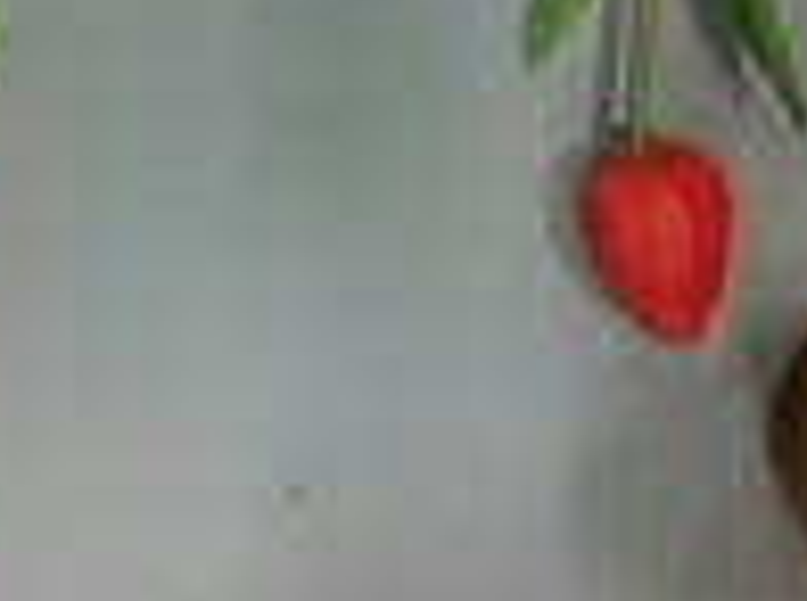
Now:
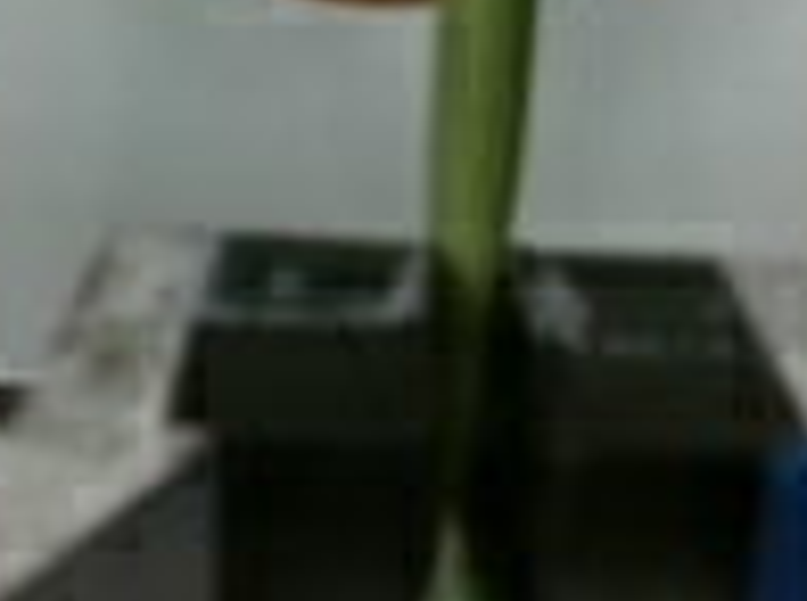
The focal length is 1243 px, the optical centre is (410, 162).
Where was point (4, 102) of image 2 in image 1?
out of view
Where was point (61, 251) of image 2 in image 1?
out of view
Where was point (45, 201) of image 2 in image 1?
out of view
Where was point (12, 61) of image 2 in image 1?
out of view
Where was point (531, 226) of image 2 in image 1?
out of view
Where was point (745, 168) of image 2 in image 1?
out of view
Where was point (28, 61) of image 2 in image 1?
out of view
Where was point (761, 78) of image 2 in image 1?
out of view
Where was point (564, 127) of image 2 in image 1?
out of view
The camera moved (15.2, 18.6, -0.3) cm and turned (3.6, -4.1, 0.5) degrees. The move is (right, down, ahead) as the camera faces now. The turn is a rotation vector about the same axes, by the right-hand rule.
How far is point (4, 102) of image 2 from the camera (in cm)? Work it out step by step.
Match in image 1: out of view, so can't triangulate
Depth by eye ≈ 33.1 cm
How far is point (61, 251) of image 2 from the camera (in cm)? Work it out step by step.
Match in image 1: out of view, so can't triangulate
Depth by eye ≈ 34.1 cm
